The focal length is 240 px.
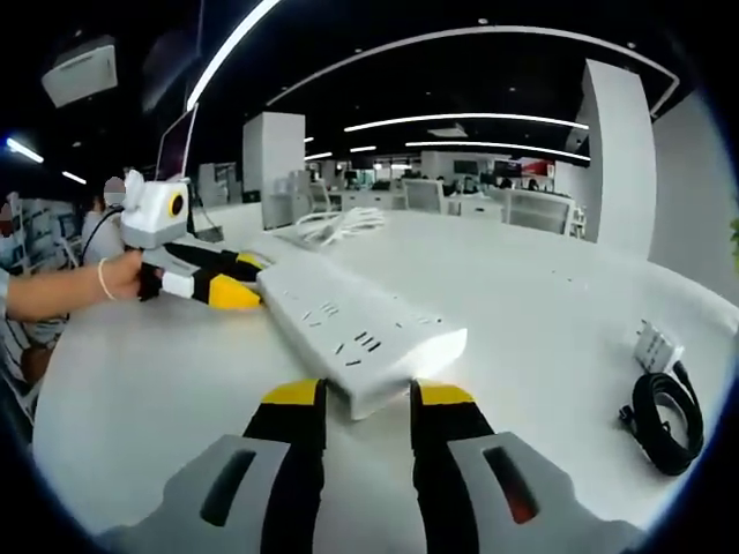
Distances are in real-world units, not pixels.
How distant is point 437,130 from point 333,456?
5921mm

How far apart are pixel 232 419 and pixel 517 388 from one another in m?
0.174

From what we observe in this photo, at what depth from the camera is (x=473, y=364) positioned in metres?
0.151

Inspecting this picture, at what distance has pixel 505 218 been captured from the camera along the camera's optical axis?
128.3 cm

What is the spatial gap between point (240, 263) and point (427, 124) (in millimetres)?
5633

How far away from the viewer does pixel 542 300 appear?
22.9 centimetres

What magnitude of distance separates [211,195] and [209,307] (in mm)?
5499

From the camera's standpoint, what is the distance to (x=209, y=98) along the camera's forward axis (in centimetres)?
268.5

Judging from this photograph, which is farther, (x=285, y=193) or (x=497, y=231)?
(x=285, y=193)

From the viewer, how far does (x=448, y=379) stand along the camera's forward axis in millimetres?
140

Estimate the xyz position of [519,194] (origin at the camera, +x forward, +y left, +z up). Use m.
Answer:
(1.139, -0.862, 0.460)

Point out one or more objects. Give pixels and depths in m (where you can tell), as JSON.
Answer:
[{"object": "strip", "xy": [346, 329], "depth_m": 0.142}, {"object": "white charger", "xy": [655, 343]}]

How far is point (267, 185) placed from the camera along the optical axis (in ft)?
12.544

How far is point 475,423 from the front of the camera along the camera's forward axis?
68 mm

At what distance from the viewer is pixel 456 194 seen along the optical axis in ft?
9.208

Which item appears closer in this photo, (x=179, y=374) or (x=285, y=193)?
(x=179, y=374)

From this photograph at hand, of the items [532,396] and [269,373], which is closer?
[532,396]

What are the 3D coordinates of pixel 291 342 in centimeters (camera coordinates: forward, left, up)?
(17.4, 5.7, -5.1)
